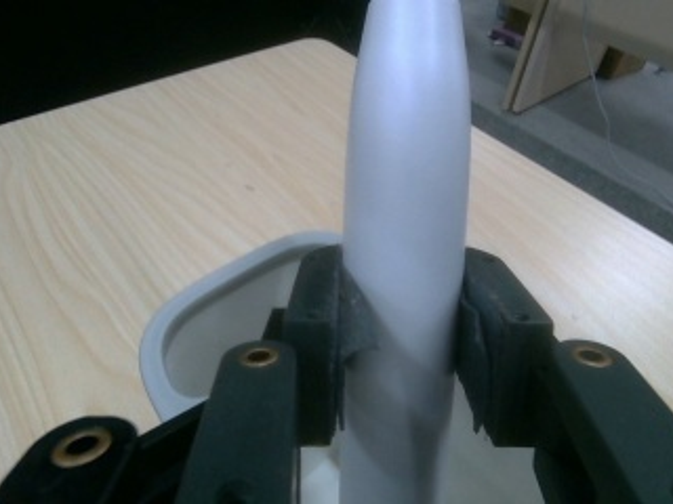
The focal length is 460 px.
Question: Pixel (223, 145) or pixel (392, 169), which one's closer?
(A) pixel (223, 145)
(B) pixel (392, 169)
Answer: B

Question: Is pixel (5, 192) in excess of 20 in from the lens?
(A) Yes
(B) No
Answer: B

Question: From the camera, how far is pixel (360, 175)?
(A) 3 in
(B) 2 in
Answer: A

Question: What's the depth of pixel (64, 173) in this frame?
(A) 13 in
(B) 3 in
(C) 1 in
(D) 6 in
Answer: A

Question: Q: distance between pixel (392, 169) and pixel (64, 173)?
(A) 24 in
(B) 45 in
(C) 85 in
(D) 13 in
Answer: D

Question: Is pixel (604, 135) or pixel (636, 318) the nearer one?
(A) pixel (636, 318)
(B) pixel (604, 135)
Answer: A

